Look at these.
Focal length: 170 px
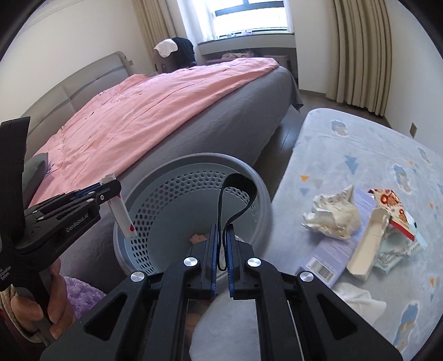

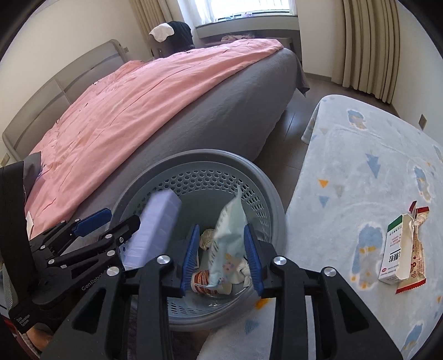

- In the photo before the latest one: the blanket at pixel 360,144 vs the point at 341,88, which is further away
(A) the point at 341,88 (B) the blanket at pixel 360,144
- A
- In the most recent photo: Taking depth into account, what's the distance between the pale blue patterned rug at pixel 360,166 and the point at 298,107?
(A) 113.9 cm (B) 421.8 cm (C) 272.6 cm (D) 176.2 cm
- A
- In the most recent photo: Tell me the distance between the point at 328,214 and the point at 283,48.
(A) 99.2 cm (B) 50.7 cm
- A
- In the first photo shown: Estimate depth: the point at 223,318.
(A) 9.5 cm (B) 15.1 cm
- B
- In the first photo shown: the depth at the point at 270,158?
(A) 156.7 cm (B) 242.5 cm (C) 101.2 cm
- C
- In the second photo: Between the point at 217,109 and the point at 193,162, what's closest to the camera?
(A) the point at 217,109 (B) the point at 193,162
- B
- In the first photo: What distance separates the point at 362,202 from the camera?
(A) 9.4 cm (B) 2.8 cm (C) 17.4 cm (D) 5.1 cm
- C
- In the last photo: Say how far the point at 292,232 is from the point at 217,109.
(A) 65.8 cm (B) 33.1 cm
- B
